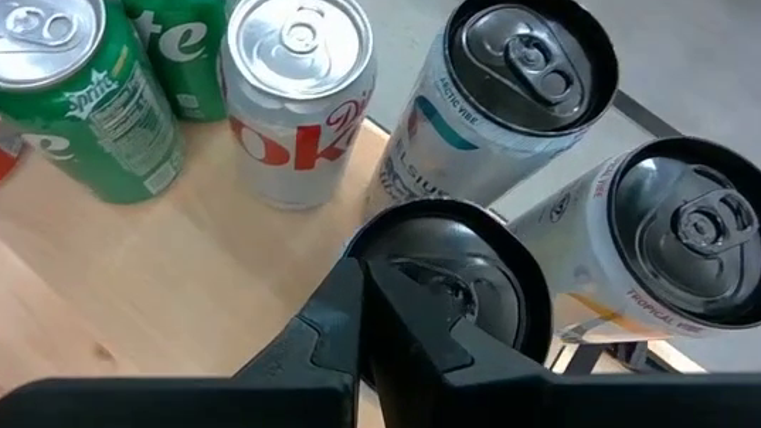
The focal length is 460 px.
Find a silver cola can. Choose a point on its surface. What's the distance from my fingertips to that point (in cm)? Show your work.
Where the fingertips would meet: pixel (371, 284), depth ≈ 10.9 cm
Silver cola can: pixel (296, 57), depth ≈ 17.1 cm
Forward = object depth - fingertip depth = 17.1 - 10.9 = 6.2 cm
Right of the fingertips ≈ -2.2 cm
Down from the fingertips ≈ -7.3 cm
Total distance = sqrt(forward^2 + right^2 + down^2) = sqrt(6.2^2 + (-2.2)^2 + (-7.3)^2) = 9.8 cm
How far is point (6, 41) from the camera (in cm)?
16.3
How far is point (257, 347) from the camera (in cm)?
25.3
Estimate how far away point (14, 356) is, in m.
0.373
